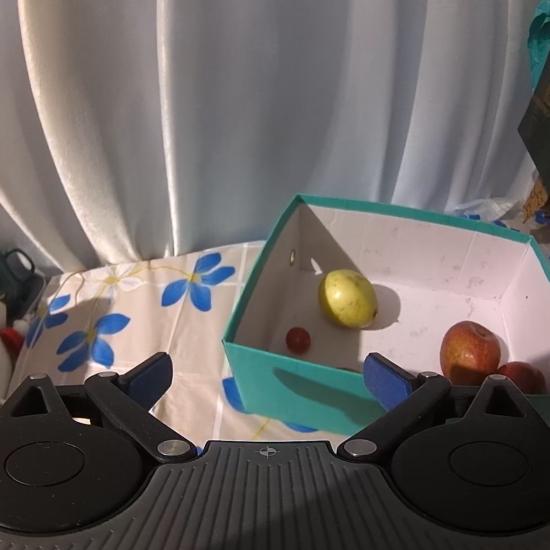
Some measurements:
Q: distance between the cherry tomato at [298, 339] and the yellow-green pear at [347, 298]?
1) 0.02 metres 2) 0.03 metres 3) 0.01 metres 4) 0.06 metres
4

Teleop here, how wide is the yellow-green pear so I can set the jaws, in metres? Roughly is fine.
0.06 metres

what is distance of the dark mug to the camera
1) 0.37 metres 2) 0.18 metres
1

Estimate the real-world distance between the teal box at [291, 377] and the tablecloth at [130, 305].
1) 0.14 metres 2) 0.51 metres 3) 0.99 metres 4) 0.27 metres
4

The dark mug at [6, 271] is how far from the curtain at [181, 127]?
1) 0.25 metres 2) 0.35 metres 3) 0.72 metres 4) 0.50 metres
2

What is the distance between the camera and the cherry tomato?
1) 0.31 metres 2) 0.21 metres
1

